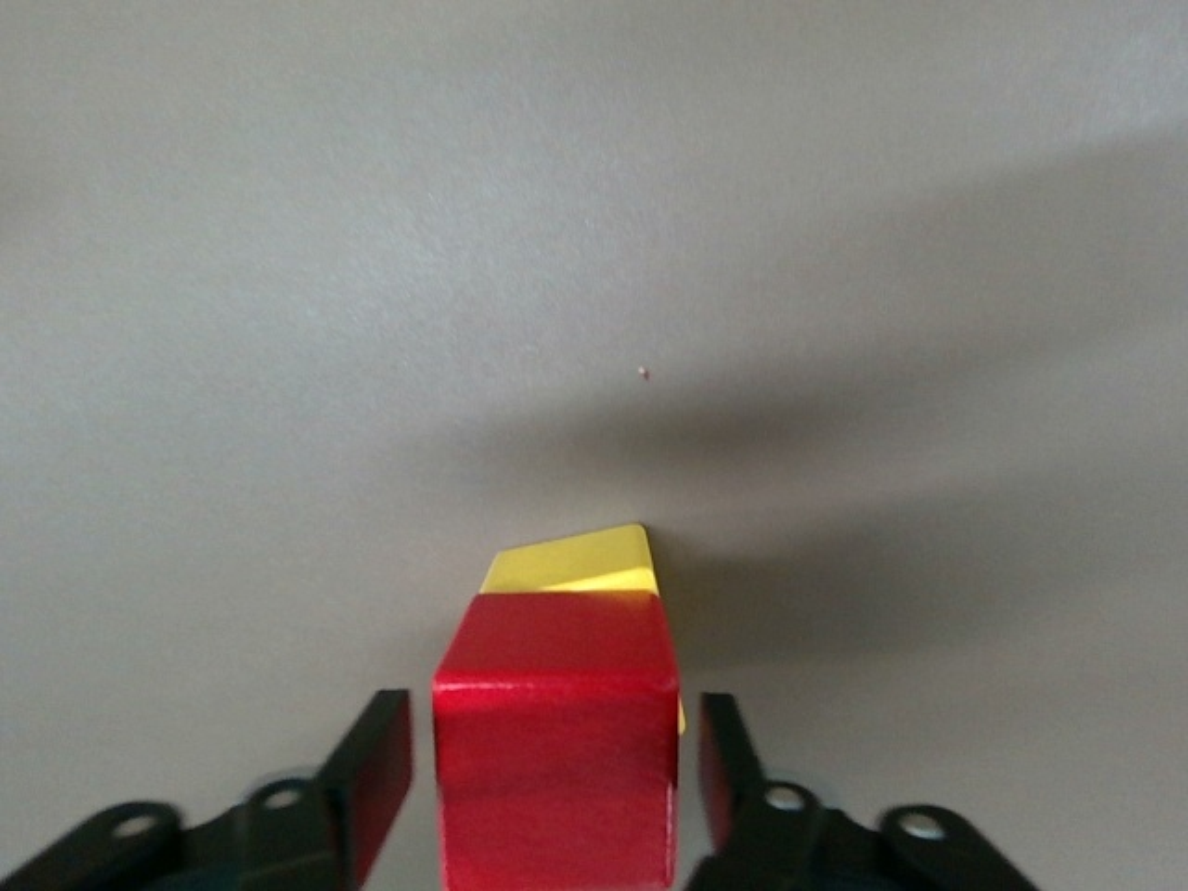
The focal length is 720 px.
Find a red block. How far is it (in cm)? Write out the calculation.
Pixel: (554, 685)
Endpoints: (437, 741), (676, 741)
Span in the image = 676 - 437 = 239 px
True span: about 4.7 cm
Distance = focal length * true span / span in the image = 720 * 4.7 / 239 = 14.2 cm
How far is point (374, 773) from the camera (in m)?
0.129
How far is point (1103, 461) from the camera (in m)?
0.238
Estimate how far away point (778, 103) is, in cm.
21.7
